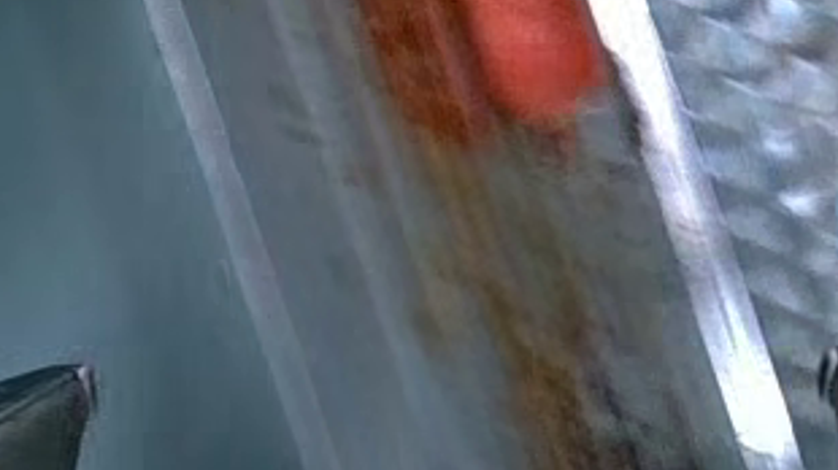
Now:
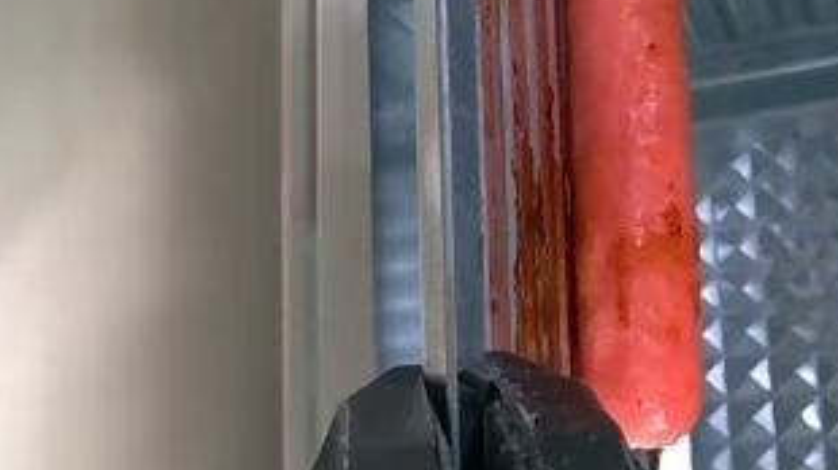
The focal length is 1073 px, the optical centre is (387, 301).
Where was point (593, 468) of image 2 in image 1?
on the gripper
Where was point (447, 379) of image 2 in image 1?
on the gripper
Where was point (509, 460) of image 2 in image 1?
on the gripper
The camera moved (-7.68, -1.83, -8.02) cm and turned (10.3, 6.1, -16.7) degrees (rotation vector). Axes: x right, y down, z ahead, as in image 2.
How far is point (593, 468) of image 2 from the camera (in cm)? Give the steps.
Same point in image 1: it moves with the camera, so can't triangulate
Depth ≈ 7.3 cm
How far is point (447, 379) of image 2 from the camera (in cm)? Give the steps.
Same point in image 1: it moves with the camera, so can't triangulate
Depth ≈ 9.0 cm
